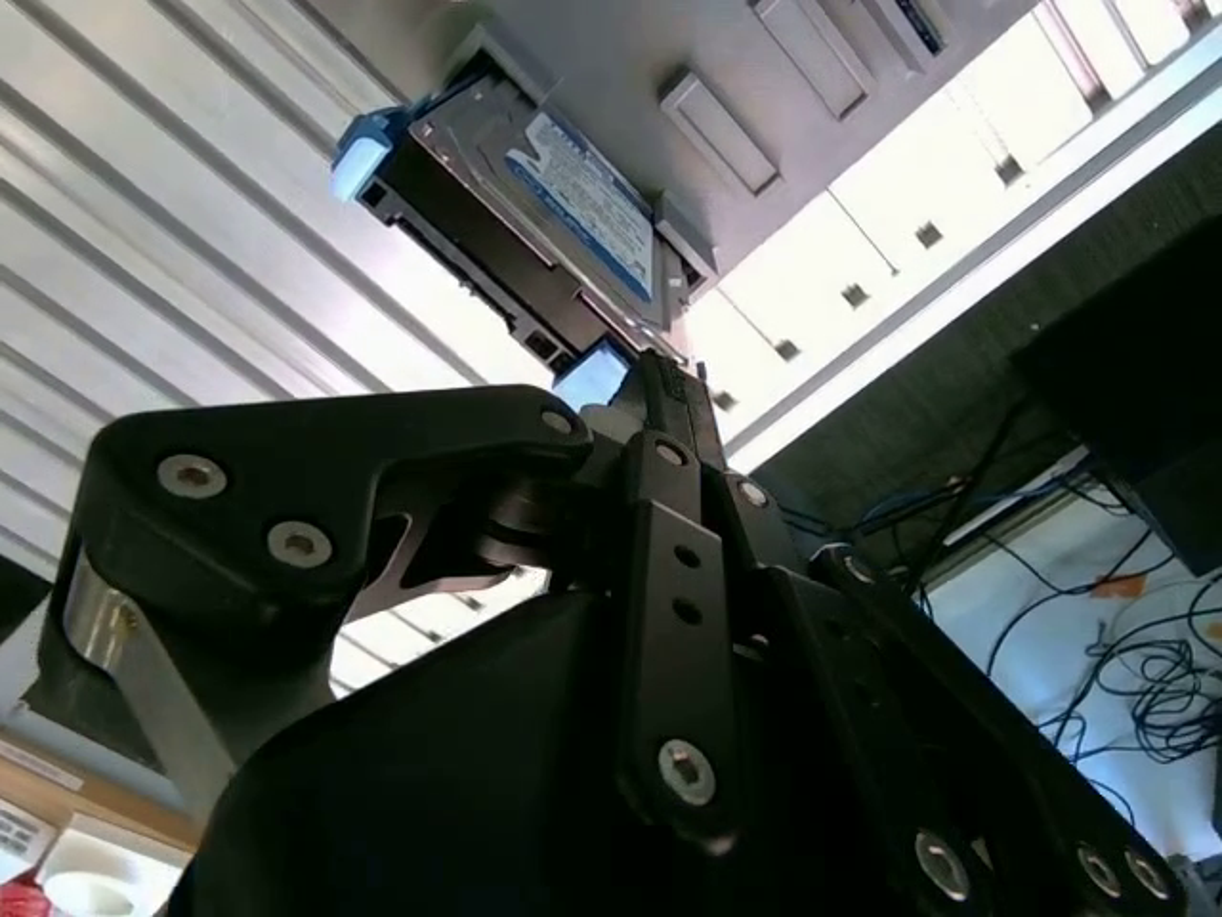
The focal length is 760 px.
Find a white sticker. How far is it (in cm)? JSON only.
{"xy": [566, 172], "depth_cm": 24.5}
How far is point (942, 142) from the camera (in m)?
0.31
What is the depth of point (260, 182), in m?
0.33
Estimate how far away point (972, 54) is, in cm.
28.7
